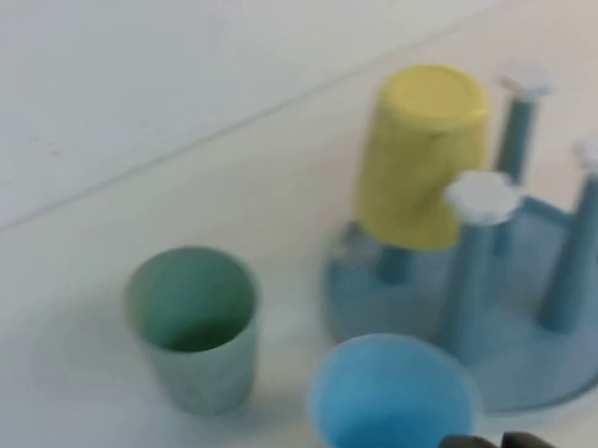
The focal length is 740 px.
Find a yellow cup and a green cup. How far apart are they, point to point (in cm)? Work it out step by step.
Yellow cup: pixel (428, 134), depth ≈ 38.9 cm
Green cup: pixel (191, 298), depth ≈ 47.0 cm
Difference across the image ≈ 15.2 cm
Depth difference = 47.0 − 38.9 = 8.1 cm
Total distance = √(difference across the image² + depth difference²) = √(15.2² + 8.1²) = 17.2 cm
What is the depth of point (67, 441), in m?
0.47
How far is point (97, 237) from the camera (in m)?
0.58
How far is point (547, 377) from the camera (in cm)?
45.7
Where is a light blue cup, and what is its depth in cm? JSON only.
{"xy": [390, 393], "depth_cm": 40.6}
